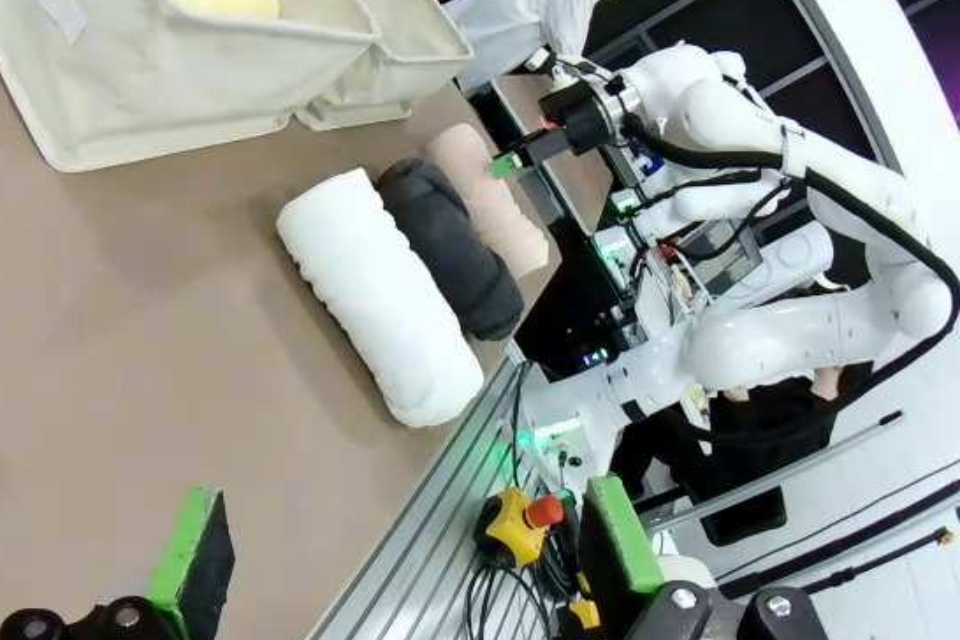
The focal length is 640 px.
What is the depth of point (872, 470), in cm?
243.0
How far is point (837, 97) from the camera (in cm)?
346.4
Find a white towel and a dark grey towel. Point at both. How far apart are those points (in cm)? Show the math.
White towel: at (345, 243), depth ≈ 47.9 cm
Dark grey towel: at (473, 278), depth ≈ 63.6 cm
Offset across the image ≈ 11.8 cm
Depth offset = 63.6 - 47.9 = 15.7 cm
Distance = √(offset across the image² + depth offset²) = √(11.8² + 15.7²) = 19.6 cm
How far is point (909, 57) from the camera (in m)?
2.959
